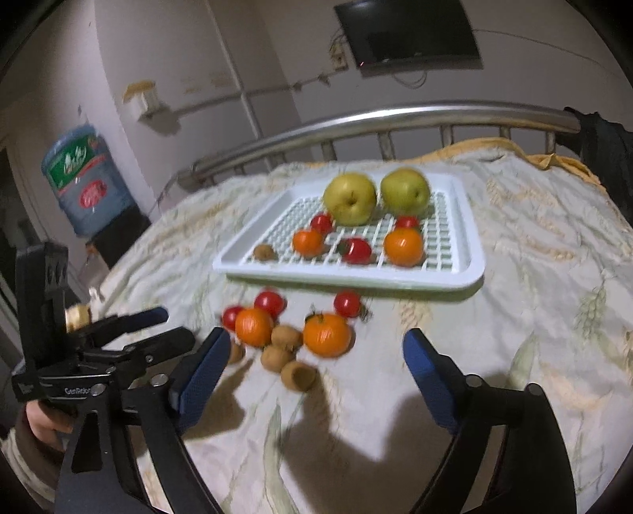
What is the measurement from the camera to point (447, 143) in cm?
42.2

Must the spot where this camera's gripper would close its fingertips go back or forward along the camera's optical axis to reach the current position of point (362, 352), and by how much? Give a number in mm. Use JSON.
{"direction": "forward", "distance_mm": 56}

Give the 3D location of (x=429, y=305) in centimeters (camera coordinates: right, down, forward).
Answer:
(10.3, 3.6, 19.9)

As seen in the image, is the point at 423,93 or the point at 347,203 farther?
the point at 423,93

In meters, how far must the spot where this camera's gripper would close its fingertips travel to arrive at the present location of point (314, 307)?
0.109

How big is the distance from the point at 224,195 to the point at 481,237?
54.6 cm

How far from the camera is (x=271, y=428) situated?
5.93 inches

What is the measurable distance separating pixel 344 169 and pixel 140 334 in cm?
47.0

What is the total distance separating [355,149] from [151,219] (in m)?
1.253

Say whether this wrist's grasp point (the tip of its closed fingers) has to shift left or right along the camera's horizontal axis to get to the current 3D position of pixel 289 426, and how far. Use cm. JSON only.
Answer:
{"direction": "left", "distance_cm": 1.9}

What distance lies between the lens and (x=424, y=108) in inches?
15.27

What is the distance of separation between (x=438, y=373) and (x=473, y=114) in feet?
1.722

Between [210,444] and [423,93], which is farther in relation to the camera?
[423,93]

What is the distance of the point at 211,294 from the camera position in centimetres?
30.7

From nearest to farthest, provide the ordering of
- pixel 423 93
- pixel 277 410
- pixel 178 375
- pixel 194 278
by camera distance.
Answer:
pixel 178 375
pixel 277 410
pixel 194 278
pixel 423 93

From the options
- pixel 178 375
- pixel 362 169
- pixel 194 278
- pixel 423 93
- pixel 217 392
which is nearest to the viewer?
pixel 178 375

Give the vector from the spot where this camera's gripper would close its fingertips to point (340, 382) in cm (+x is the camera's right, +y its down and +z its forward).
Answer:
(1.9, 5.3, 4.0)

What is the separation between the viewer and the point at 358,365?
0.177 meters

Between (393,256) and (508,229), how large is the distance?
164mm

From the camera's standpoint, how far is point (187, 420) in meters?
0.062

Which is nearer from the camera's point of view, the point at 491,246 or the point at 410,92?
the point at 491,246

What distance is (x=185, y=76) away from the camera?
657mm

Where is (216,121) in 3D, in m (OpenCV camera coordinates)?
(-0.419, -0.613, 0.853)

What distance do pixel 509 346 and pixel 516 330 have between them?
0.018 meters

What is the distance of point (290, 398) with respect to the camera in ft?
0.550

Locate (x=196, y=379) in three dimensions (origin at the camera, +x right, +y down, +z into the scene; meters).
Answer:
(-0.043, 0.043, 0.076)

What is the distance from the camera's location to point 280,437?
0.473 feet
